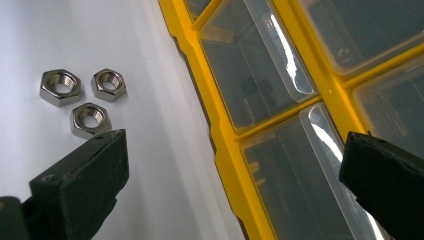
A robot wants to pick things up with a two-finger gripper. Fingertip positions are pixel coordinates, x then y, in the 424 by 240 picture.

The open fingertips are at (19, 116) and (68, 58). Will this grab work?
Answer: Yes

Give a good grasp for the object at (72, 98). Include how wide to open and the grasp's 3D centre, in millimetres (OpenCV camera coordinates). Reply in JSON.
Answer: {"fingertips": [[37, 122], [57, 59]], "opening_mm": 49, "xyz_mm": [-108, -21, 142]}

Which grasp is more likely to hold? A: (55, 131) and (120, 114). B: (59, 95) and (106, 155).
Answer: A

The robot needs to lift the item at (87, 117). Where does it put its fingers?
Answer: [[43, 139], [127, 109]]

